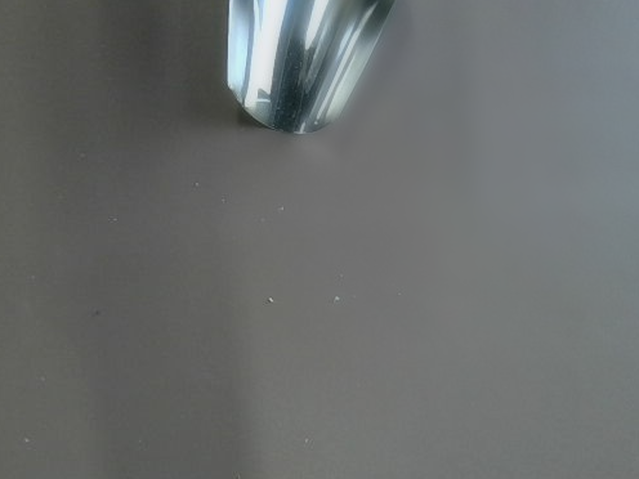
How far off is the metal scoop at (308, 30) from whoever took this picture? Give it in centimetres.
33.9 cm
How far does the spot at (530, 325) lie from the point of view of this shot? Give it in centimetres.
35.6 cm
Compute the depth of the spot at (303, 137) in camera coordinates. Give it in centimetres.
36.1 cm
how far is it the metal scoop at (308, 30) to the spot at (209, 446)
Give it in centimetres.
25.1 cm
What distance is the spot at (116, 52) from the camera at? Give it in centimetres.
36.5 cm
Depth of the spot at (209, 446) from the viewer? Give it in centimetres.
35.8 cm
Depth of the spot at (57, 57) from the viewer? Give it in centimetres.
36.5 cm
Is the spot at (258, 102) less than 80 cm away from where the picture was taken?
Yes
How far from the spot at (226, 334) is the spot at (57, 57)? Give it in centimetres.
19.8 cm
